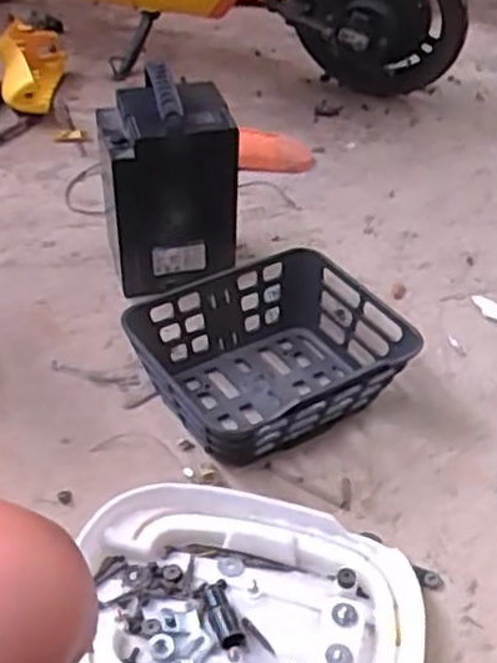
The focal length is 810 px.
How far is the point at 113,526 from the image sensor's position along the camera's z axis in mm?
895

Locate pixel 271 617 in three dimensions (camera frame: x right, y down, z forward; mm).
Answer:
(25, 305, 850)

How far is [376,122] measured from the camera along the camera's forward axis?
6.175 ft

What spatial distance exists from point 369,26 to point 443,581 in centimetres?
131.7

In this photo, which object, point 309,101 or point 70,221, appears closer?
point 70,221

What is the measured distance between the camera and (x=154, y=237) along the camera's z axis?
4.027 ft

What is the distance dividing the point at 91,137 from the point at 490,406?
937mm

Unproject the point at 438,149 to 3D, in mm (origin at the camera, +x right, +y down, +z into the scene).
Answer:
(428, -408, 1853)

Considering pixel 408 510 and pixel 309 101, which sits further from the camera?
pixel 309 101

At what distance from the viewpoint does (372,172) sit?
1.706m

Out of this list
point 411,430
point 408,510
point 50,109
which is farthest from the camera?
point 50,109

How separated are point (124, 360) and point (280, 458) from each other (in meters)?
0.277

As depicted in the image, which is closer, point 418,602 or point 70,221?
point 418,602

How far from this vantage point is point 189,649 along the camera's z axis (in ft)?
2.638

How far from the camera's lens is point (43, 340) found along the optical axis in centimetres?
118.8

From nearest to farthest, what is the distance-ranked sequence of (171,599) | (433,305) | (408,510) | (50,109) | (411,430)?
(171,599) < (408,510) < (411,430) < (433,305) < (50,109)

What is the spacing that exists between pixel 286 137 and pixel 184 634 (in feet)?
3.773

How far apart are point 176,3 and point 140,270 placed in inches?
33.85

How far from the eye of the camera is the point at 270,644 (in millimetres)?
826

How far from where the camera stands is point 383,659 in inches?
32.20

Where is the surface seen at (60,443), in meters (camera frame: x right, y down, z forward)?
(-0.240, 0.144, 1.028)

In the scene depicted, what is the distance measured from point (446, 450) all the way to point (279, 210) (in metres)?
0.621

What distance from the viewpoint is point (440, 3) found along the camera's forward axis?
6.074 feet
